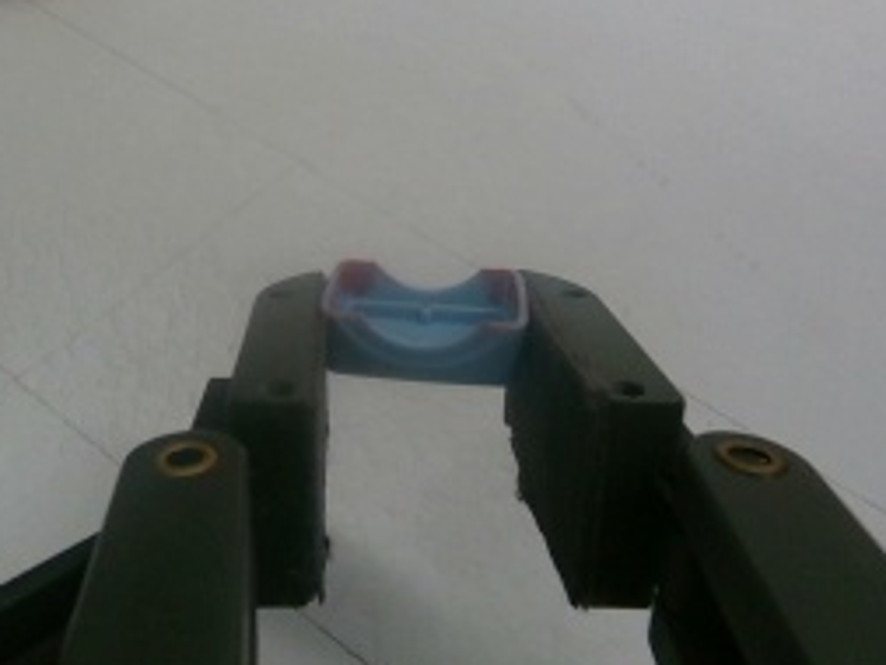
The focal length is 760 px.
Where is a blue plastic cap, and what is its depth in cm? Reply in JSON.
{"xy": [425, 323], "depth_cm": 8.6}
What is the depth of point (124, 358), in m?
0.157
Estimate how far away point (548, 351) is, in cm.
8.2
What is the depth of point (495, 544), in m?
0.144
